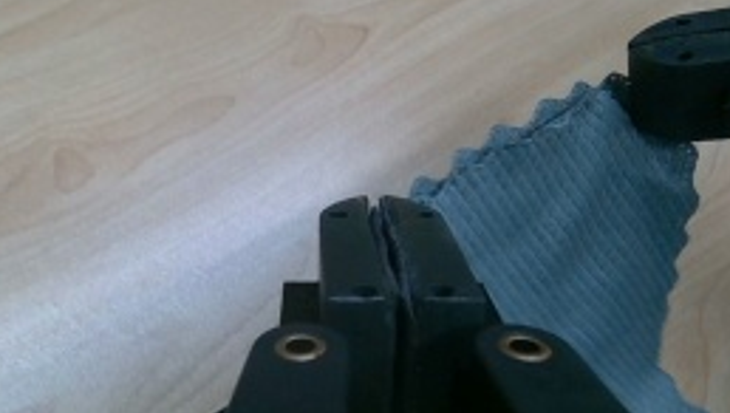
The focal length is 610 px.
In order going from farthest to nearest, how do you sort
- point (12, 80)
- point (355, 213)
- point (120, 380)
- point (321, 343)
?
point (12, 80)
point (120, 380)
point (355, 213)
point (321, 343)

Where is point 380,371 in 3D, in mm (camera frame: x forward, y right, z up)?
(78, 2, -21)

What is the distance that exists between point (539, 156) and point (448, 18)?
145 mm

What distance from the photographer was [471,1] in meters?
0.27

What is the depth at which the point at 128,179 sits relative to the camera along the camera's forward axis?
178 millimetres

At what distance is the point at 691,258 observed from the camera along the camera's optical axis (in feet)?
0.77

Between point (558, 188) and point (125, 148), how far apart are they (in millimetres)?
125

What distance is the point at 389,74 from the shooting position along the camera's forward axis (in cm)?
23.4

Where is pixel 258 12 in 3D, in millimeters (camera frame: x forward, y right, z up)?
(229, -40, 73)

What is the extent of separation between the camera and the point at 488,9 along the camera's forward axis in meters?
0.27

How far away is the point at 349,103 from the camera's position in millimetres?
221

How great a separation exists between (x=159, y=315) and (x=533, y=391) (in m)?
0.12

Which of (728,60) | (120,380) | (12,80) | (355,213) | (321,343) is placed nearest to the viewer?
(321,343)

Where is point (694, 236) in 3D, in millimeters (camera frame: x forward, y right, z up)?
(240, 123, -11)

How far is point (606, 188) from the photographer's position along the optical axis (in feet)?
0.48

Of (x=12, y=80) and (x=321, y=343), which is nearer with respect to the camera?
(x=321, y=343)

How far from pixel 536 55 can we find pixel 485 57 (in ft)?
0.09

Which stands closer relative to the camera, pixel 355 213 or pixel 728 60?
pixel 355 213

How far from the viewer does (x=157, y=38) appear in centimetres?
20.8

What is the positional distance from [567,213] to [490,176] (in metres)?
0.02

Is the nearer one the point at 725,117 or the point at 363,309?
the point at 363,309

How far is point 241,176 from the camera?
19.1cm

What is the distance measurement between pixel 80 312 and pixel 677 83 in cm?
15.2
